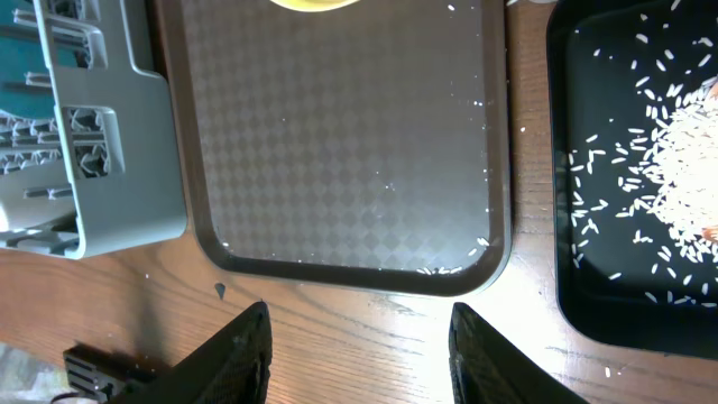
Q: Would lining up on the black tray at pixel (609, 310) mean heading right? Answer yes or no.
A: yes
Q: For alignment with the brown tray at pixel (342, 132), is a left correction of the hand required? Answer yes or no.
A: yes
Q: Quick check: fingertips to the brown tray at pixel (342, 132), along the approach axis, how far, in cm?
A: 20.9
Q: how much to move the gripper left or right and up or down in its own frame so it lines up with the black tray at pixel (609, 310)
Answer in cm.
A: right: 15.2; down: 7.9
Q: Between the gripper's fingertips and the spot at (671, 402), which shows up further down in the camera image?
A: the spot at (671, 402)
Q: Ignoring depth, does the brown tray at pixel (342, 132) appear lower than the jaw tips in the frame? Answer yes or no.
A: no
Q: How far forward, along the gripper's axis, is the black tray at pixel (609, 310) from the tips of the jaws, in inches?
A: 3.9
